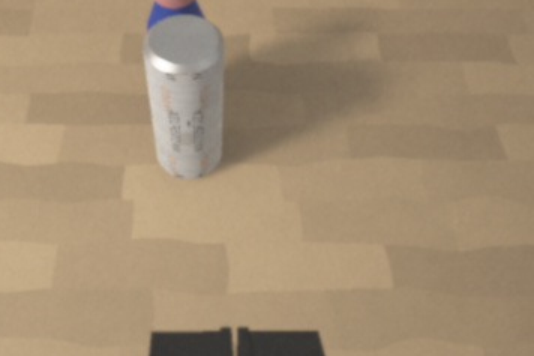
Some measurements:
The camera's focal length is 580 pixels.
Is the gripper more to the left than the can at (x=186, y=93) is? No
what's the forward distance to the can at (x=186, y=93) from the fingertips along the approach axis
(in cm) 26.8
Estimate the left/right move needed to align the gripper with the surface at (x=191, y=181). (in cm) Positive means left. 1.1
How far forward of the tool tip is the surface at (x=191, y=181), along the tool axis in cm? 32.8
